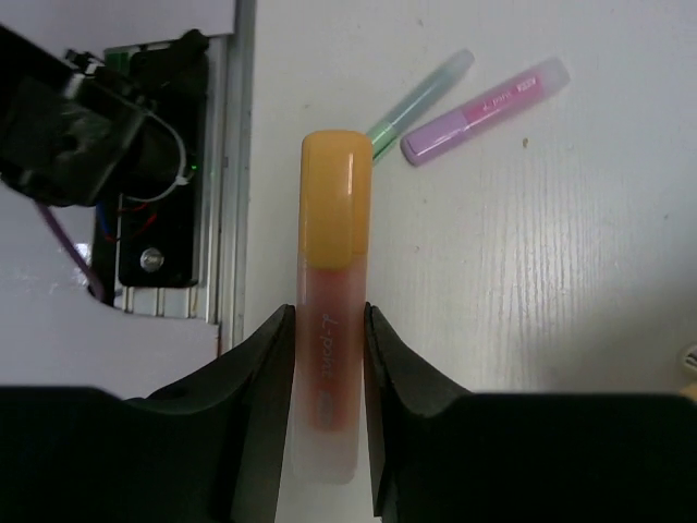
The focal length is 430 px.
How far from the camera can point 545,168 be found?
0.293 metres

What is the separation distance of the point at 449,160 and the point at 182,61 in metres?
0.231

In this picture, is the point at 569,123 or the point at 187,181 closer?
the point at 569,123

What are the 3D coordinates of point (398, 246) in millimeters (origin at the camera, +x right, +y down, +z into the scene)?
(36, -15, 312)

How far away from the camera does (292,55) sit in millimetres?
339

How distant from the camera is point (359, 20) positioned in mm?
328

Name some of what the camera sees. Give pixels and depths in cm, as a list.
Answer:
- orange highlighter (332, 218): 13.3 cm
- green highlighter (419, 104): 30.2 cm
- pink highlighter (485, 112): 29.1 cm

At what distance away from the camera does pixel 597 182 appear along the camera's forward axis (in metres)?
0.285

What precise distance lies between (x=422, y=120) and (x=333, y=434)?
0.243 meters

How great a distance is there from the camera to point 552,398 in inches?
1.33

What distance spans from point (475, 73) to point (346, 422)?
0.884ft

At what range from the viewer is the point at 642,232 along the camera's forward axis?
277 mm

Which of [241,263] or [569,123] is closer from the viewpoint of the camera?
[569,123]

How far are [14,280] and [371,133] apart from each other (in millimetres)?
350

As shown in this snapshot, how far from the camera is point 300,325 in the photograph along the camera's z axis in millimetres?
137

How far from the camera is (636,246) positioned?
0.278m

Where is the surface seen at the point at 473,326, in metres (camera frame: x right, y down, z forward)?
(0.087, 0.041, 0.298)

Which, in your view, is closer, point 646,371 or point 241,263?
point 646,371
